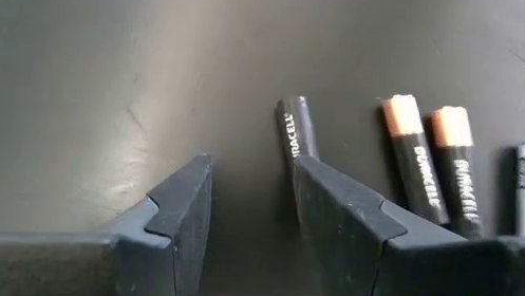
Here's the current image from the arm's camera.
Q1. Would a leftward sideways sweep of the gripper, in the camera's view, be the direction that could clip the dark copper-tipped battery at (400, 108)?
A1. no

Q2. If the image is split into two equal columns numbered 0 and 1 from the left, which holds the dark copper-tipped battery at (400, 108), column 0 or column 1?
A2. column 1

